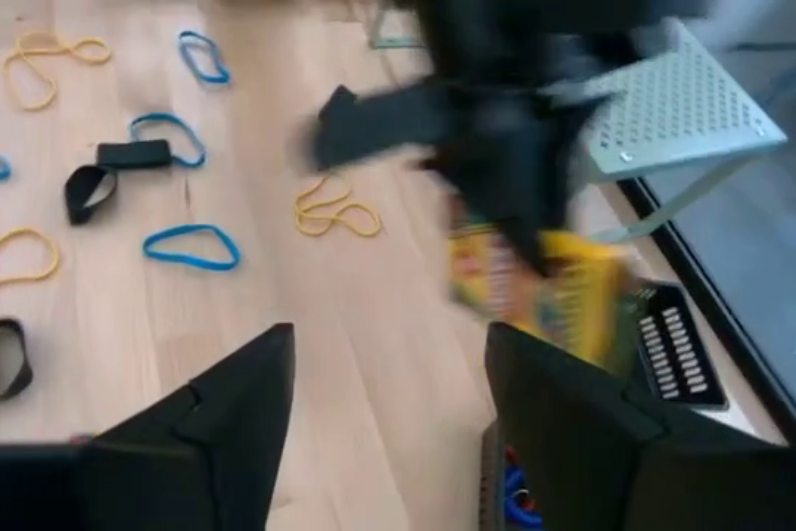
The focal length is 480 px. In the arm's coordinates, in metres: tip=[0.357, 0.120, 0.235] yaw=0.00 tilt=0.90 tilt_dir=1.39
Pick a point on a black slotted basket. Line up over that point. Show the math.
Black slotted basket: at (683, 381)
Going straight down, the gripper lands at: (282, 473)
Offset right in the picture ~ 0.336 m
Offset up in the picture ~ 0.082 m
Picture right, in the arm's axes = (cos(yaw), sin(yaw)) = (cos(0.00), sin(0.00)) = (1.000, 0.000)
Picture up, in the arm's axes = (-sin(yaw), cos(yaw)) = (0.000, 1.000)
Move = offset right * picture right + offset up * picture up = 0.336 * (1.000, 0.000) + 0.082 * (0.000, 1.000) = (0.336, 0.082) m
New position = tip + move = (0.357, 0.120) + (0.336, 0.082) = (0.693, 0.202) m
Distance to move = sqrt(0.336**2 + 0.082**2) = 0.346 m
Lined up before the move (within 0.02 m)? 0.346 >= 0.02, so no
